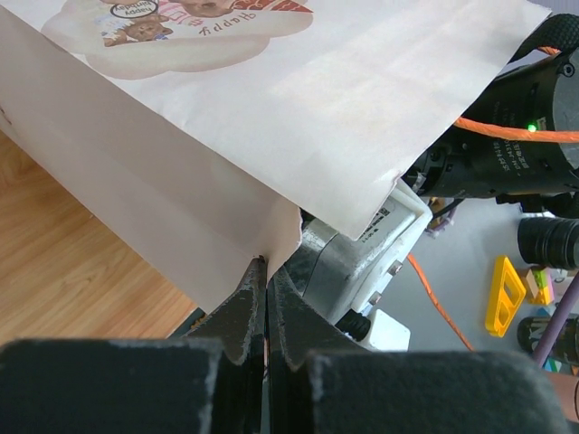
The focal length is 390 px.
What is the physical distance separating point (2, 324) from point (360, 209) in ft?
0.902

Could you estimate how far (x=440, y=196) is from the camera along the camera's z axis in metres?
0.225

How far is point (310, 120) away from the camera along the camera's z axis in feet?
0.378

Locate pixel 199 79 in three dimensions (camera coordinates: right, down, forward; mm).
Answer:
(-30, -45, 127)

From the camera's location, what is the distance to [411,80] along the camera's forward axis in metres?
0.127

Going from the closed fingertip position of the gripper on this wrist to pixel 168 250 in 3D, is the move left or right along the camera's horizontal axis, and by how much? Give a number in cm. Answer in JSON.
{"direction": "left", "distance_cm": 4.7}

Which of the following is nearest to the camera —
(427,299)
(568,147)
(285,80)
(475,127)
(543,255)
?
(285,80)

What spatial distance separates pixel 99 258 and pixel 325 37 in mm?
247

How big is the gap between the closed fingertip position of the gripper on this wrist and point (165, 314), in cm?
21.3

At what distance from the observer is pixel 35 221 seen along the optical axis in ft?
0.898

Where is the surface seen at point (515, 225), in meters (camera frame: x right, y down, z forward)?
(0.426, 0.016, 0.755)

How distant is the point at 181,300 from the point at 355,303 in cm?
23.2

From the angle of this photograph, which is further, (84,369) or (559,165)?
(559,165)

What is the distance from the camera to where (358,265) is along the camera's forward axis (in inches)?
5.20

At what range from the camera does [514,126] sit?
16.4 cm

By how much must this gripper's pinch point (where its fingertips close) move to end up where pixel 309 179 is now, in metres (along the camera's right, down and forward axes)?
(0.014, -0.029, -0.043)

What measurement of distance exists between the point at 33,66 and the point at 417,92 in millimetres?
151

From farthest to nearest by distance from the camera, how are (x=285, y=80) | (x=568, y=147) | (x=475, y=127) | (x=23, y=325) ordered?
1. (x=23, y=325)
2. (x=475, y=127)
3. (x=568, y=147)
4. (x=285, y=80)

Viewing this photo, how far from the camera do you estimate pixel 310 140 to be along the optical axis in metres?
0.111

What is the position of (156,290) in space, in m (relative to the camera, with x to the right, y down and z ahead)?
(-0.113, 0.062, 0.325)

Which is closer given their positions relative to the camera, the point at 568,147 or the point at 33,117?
the point at 568,147

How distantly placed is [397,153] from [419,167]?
10.2cm

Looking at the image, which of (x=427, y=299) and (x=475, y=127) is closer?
(x=475, y=127)

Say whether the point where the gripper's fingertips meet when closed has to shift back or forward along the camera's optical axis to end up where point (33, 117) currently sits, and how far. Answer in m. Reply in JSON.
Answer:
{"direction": "forward", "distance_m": 0.038}

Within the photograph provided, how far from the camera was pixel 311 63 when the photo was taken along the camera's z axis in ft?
0.428

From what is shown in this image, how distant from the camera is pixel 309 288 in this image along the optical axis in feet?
0.479

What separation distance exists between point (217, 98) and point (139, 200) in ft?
0.220
